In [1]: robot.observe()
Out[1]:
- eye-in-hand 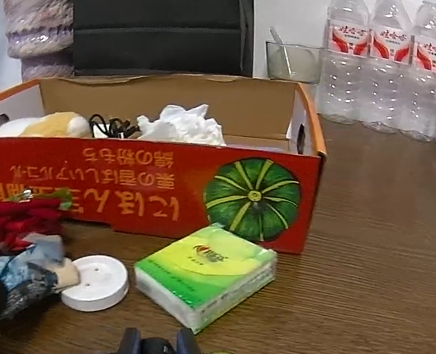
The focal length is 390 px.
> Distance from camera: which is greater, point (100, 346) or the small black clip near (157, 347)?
point (100, 346)
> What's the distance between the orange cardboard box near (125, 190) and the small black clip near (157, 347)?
14.1 cm
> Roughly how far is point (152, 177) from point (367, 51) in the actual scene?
41.5 cm
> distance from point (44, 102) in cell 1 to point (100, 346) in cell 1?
39.0 cm
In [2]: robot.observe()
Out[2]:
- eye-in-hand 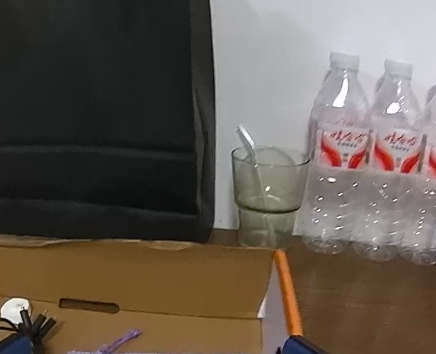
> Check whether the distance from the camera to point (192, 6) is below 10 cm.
no
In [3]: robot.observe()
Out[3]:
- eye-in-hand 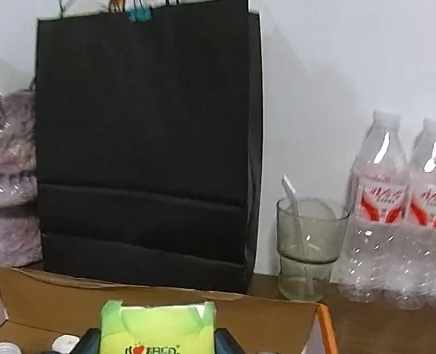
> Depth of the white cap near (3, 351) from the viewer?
27.9 cm
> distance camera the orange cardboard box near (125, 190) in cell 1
24.3 cm
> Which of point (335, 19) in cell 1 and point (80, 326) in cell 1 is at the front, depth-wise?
point (80, 326) in cell 1
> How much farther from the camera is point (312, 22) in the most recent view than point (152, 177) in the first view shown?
18.9 cm
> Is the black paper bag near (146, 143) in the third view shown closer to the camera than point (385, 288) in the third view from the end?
no
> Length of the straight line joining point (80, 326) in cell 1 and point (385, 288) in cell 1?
18.5 cm
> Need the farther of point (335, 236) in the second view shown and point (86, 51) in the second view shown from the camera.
point (335, 236) in the second view shown
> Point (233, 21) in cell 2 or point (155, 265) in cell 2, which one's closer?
point (155, 265) in cell 2
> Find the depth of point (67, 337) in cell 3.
32.5 cm
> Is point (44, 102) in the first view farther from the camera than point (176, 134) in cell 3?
yes
